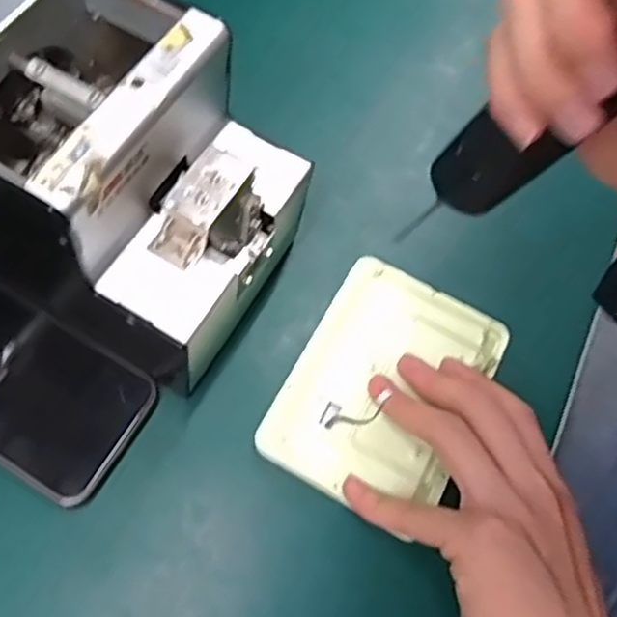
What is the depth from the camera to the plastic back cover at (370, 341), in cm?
38.5
